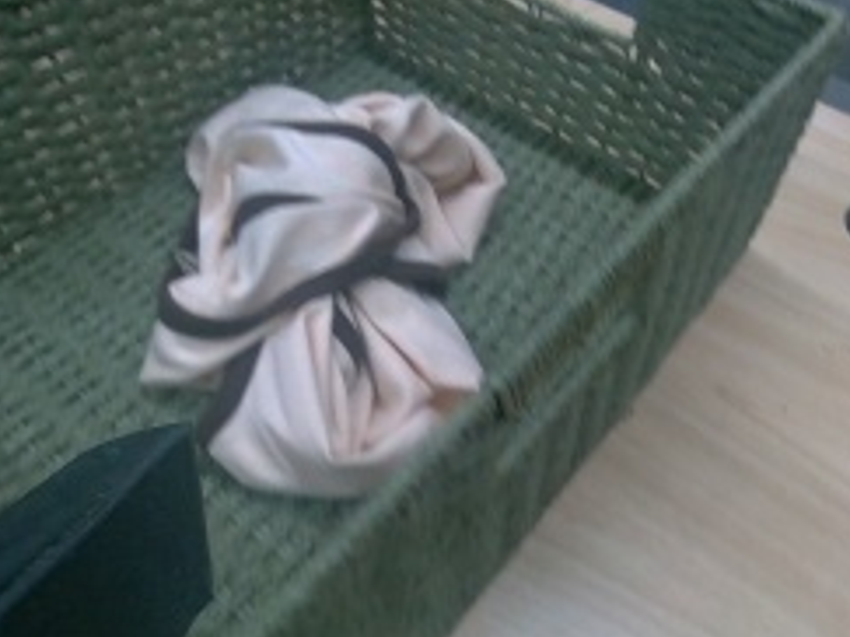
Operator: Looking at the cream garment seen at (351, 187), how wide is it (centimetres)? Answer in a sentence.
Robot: Edge to edge, the cream garment seen at (351, 187) spans 11.6 cm.
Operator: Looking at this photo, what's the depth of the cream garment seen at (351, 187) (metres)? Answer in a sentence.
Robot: Looking through the camera, the cream garment seen at (351, 187) is about 0.292 m away.
